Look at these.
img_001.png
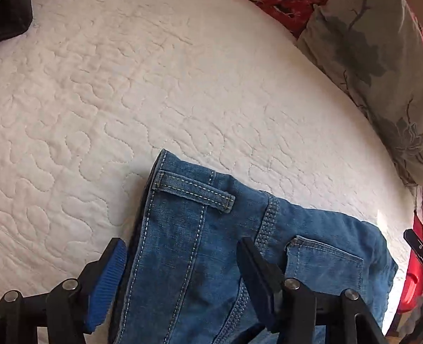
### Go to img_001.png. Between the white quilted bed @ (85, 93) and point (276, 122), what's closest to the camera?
white quilted bed @ (85, 93)

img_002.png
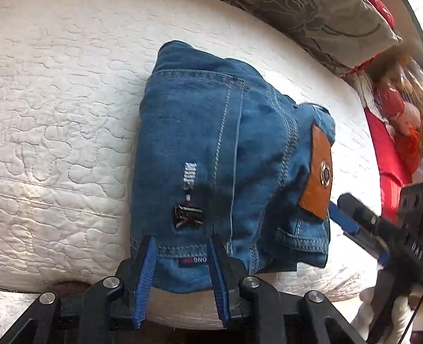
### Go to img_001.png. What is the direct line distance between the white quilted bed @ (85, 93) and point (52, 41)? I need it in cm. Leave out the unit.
9.3

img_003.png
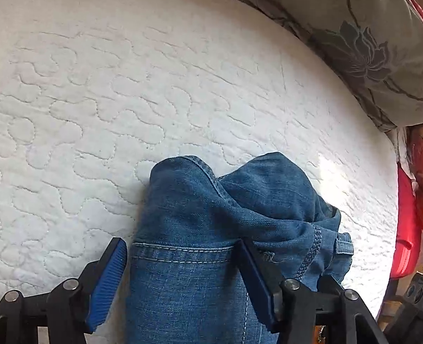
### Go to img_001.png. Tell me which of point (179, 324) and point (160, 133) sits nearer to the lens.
point (179, 324)

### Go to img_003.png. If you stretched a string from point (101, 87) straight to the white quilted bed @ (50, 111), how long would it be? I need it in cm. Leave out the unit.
4.0

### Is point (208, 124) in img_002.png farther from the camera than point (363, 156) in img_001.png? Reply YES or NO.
NO

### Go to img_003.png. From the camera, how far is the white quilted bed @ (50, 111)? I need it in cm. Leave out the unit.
10.9

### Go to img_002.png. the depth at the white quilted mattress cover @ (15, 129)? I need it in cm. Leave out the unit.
13.5

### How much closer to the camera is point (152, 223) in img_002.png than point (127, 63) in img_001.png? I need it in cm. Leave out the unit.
3.0

